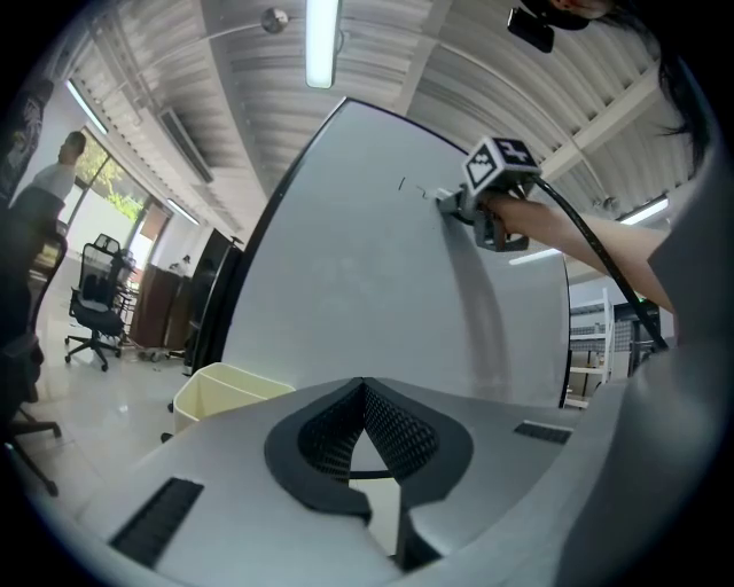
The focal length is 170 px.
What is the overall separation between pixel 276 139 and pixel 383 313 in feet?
8.243

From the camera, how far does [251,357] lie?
8.17 inches

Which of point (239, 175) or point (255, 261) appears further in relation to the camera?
point (239, 175)

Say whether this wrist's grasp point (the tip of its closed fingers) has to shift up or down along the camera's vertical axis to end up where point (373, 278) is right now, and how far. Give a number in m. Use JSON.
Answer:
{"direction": "up", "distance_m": 0.074}

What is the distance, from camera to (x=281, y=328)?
22.6 cm

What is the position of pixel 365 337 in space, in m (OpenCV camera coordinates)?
(0.000, 0.071, 0.255)

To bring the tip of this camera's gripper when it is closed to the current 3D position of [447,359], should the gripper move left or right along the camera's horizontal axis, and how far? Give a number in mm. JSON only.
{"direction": "right", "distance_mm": 144}

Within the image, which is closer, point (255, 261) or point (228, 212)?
point (255, 261)

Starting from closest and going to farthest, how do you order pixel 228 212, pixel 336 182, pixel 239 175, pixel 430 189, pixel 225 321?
pixel 225 321 → pixel 336 182 → pixel 430 189 → pixel 239 175 → pixel 228 212

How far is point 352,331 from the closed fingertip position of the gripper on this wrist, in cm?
14.5

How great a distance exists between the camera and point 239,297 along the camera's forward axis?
21.5cm

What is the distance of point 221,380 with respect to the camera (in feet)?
0.544

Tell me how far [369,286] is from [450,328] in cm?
17.2

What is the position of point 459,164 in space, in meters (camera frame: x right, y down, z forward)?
(0.284, -0.382, 0.415)

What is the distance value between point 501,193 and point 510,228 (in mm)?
60

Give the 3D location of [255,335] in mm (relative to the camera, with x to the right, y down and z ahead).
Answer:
(-153, 62, 214)

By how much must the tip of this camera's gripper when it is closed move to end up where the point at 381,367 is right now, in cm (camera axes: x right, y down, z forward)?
(1.7, 6.6, 14.4)

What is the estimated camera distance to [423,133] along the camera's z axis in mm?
402

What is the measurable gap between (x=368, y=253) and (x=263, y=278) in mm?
167

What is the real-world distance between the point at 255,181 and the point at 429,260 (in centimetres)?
294.5

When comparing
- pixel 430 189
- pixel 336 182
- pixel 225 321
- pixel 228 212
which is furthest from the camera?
pixel 228 212

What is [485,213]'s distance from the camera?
234 mm

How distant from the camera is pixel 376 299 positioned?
0.270 meters

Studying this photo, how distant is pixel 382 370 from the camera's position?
0.254 meters

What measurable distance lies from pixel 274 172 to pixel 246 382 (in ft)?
9.542

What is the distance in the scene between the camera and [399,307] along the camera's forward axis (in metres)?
0.279

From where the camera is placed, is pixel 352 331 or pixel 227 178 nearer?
pixel 352 331
